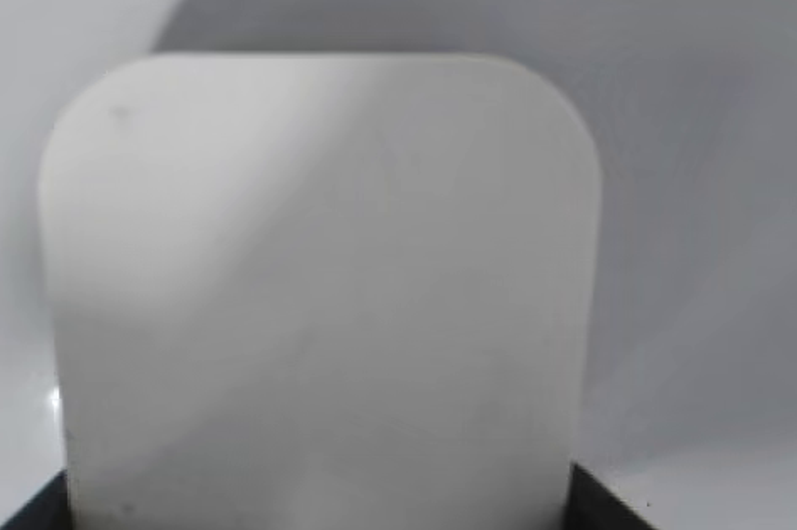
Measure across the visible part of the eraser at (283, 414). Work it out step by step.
Actual span ~ 6.0 cm
Edge pixels: (63, 414), (577, 414)
Span in pixels = 577 - 63 = 514 px
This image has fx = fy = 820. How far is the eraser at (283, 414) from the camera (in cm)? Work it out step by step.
Depth = focal length * actual span / span in pixels = 820 * 6.0 / 514 = 9.6 cm
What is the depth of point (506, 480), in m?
0.100
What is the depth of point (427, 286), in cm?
9.2
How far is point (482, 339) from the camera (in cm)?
9.4
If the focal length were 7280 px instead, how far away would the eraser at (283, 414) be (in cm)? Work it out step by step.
Depth = focal length * actual span / span in pixels = 7280 * 6.0 / 514 = 85.0 cm
